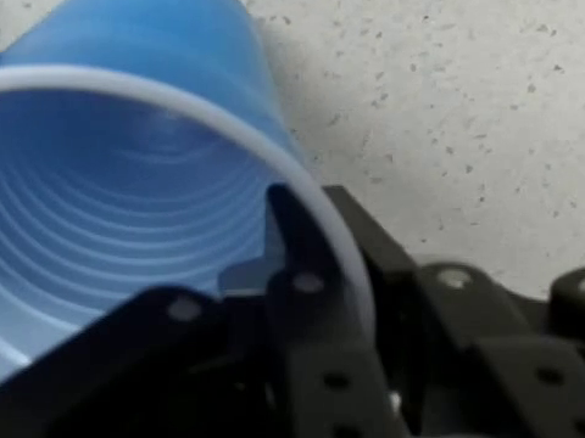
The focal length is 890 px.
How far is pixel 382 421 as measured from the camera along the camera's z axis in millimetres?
93

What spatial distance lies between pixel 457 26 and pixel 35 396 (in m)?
0.223

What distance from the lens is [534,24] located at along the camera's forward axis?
11.67 inches

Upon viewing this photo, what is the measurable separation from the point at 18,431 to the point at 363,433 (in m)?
0.036

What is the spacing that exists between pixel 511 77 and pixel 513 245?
0.229 ft

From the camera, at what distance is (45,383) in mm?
102

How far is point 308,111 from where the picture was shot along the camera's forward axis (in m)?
0.297

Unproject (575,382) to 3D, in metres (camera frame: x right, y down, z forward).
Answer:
(0.029, 0.017, 0.102)

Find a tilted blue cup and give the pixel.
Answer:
(74, 197)

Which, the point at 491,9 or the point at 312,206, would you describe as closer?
the point at 312,206

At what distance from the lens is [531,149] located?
32.3 cm

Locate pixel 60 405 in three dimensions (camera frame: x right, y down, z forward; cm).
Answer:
(-2.6, 2.1, 9.9)

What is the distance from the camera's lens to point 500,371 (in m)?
0.103

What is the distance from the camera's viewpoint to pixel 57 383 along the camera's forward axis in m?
0.103

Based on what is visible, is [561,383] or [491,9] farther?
[491,9]

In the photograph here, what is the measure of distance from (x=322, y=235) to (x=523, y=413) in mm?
49

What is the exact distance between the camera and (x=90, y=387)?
4.04 inches
